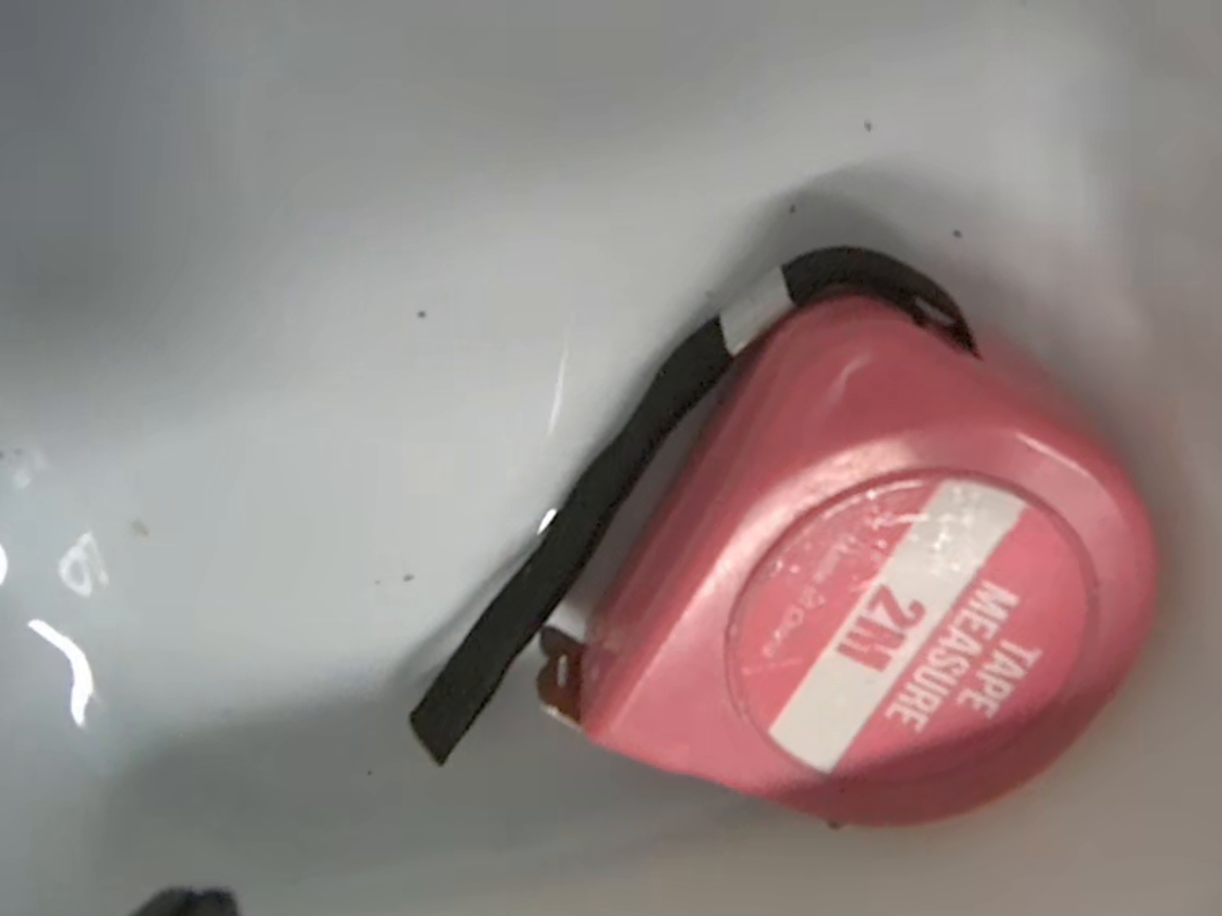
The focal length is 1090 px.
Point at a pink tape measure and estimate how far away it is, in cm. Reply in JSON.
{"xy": [881, 604], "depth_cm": 12.3}
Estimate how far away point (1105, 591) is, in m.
0.127
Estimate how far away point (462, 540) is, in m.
0.136
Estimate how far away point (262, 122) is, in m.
0.112
